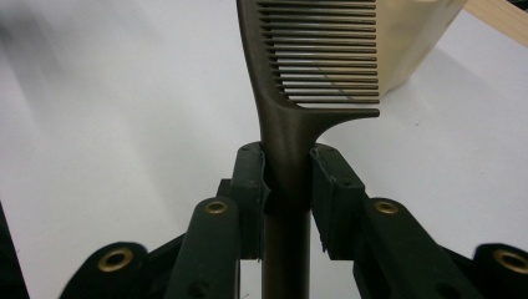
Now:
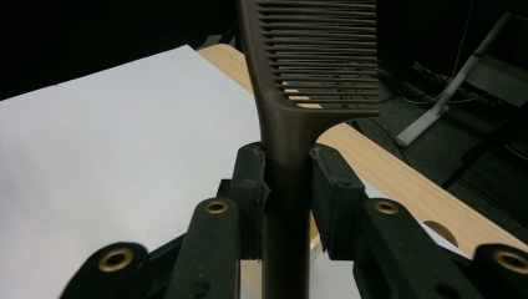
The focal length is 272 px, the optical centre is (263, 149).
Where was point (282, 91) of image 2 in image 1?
moved
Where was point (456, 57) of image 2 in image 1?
out of view
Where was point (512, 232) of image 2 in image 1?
out of view
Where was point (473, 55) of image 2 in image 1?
out of view
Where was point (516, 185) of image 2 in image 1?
out of view
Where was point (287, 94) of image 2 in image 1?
moved
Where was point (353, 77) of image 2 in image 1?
moved
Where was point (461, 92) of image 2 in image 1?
out of view
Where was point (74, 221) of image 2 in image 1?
[165, 30]
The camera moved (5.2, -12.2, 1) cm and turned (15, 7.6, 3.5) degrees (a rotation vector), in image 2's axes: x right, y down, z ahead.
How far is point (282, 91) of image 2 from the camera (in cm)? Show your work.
Same point in image 1: it moved, so can't triangulate
Estimated depth ≈ 8.4 cm
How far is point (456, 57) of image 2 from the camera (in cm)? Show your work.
Same point in image 1: out of view, so can't triangulate
Estimated depth ≈ 141.5 cm
